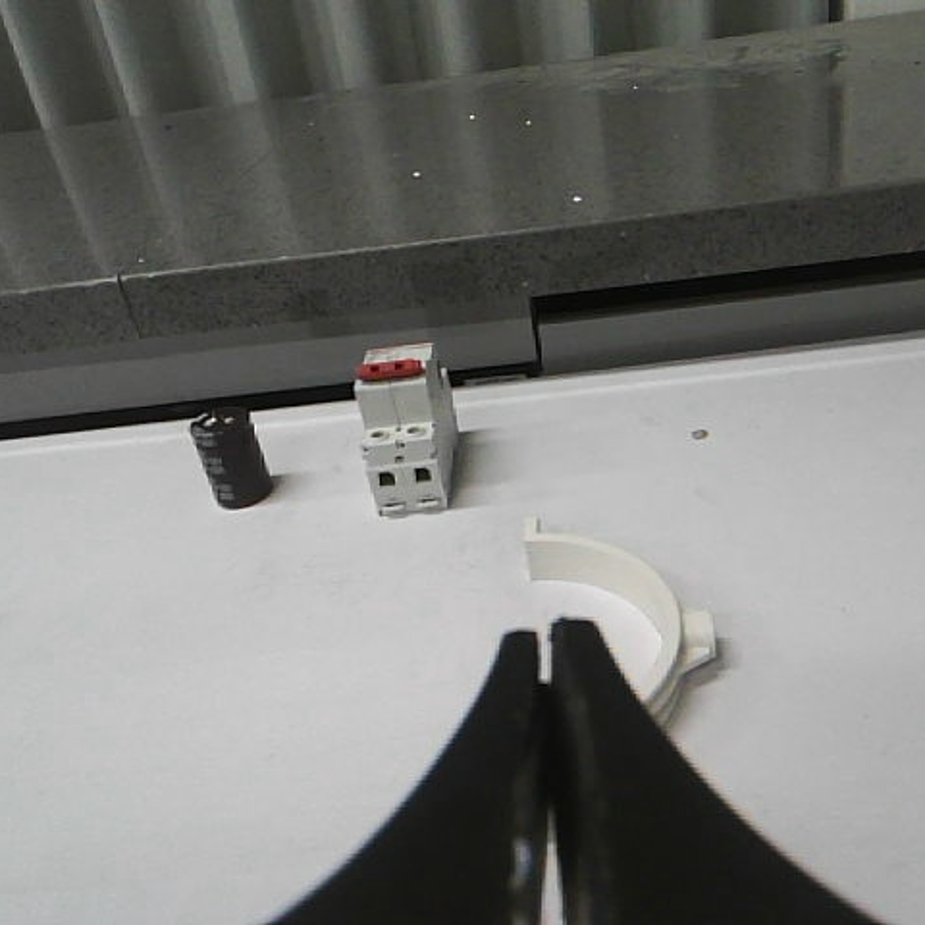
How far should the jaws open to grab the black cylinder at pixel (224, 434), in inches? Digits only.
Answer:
1.1
